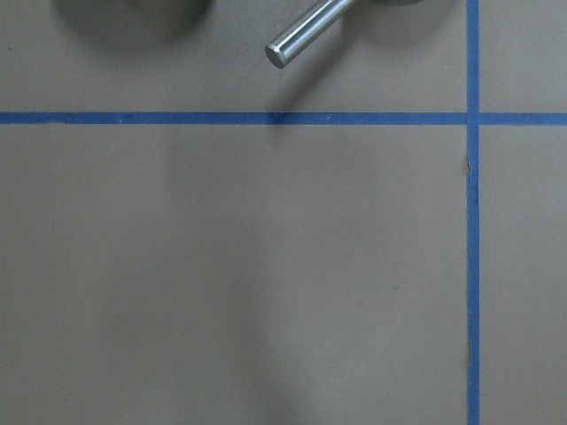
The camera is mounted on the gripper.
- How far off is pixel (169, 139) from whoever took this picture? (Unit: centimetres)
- 33.3 cm
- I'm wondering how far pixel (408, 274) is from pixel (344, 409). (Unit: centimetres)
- 12.2 cm
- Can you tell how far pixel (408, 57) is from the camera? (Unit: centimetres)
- 33.6 cm
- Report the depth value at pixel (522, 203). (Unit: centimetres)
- 33.5 cm
